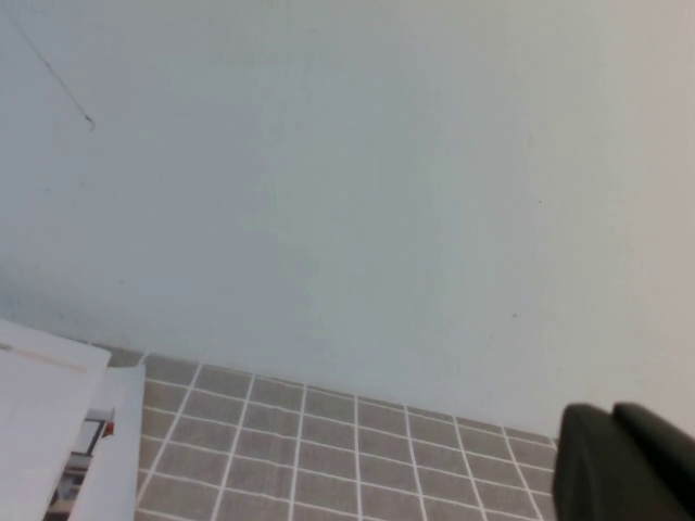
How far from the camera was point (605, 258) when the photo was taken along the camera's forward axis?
1.889 ft

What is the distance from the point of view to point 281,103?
519mm

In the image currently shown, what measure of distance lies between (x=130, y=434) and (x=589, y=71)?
0.44 m

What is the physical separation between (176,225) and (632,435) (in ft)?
1.62

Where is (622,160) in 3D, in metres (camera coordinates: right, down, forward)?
(0.226, -0.094, 0.542)

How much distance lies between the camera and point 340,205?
55.1 cm

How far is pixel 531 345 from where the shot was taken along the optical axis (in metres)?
0.61

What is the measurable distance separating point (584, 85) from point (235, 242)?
30.9 centimetres

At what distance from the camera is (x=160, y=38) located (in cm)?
50.1

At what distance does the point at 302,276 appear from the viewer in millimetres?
575

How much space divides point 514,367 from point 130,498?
0.36m

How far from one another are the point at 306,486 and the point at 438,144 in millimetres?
284

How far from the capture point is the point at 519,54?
509mm

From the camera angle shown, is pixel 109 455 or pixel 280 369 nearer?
pixel 109 455

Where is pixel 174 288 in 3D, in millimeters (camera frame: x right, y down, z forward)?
(-149, 12, 575)

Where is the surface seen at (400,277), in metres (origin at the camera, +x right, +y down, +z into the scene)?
(0.048, 0.002, 0.577)

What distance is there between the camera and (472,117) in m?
0.53

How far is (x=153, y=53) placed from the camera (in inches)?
19.90

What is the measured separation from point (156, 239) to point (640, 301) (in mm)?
427

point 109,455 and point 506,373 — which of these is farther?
point 506,373
